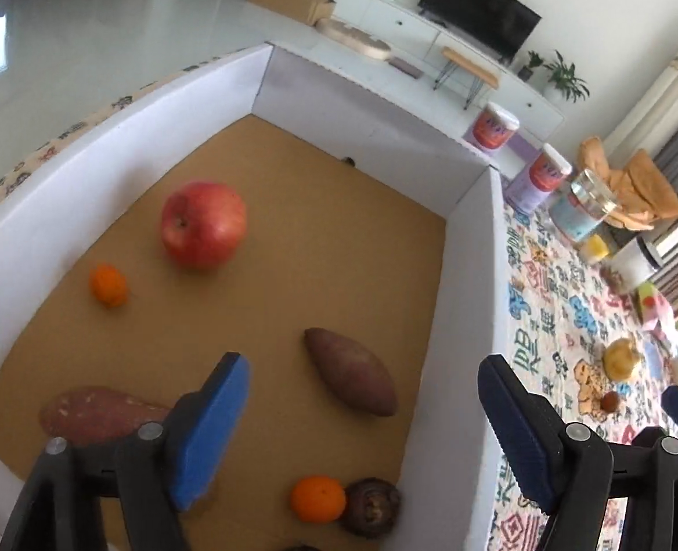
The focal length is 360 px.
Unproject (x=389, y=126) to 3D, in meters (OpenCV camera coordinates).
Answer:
(0.055, -0.166, 0.373)

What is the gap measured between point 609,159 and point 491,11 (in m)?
1.497

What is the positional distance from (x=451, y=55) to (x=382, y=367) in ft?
8.577

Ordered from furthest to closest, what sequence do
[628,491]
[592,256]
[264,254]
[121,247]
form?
1. [592,256]
2. [264,254]
3. [121,247]
4. [628,491]

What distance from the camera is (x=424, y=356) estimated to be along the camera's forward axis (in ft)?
1.009

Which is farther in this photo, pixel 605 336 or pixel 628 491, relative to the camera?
pixel 605 336

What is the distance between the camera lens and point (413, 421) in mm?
265

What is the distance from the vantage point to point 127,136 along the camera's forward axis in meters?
0.215

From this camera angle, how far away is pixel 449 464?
187 millimetres

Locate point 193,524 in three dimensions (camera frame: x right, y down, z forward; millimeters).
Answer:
(-92, 154, 169)

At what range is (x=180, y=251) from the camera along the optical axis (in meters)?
0.241

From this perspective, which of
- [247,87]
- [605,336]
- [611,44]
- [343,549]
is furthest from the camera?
[611,44]

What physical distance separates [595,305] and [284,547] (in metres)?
0.587

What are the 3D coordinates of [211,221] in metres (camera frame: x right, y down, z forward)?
(-0.087, -0.036, 0.232)

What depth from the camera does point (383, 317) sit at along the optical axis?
1.038ft

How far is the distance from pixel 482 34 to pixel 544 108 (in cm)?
76.5

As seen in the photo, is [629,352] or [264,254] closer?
[264,254]

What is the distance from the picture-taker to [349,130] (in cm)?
39.1

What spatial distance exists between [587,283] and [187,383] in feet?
2.071

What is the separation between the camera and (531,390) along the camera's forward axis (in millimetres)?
338

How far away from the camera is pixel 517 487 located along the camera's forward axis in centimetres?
26.3

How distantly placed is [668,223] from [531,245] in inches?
93.76
